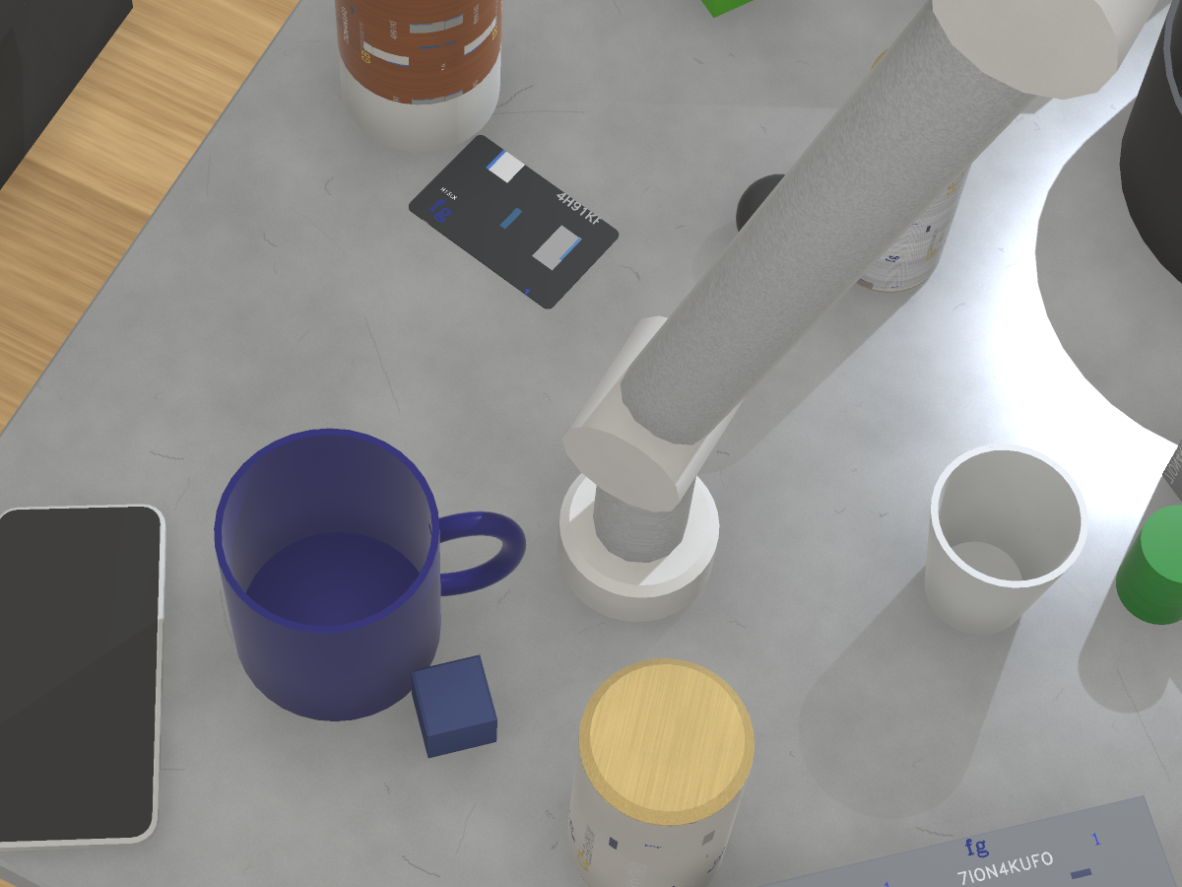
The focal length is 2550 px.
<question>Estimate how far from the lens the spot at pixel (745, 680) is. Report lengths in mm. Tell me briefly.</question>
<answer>About 1095 millimetres from the camera.</answer>
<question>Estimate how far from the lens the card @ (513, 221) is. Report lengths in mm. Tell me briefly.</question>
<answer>About 1190 millimetres from the camera.</answer>
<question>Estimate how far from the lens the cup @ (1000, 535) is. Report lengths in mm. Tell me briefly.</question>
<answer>About 1116 millimetres from the camera.</answer>
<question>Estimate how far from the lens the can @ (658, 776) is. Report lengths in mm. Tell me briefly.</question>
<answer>About 946 millimetres from the camera.</answer>
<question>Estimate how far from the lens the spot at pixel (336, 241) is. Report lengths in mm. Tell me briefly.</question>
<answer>About 1181 millimetres from the camera.</answer>
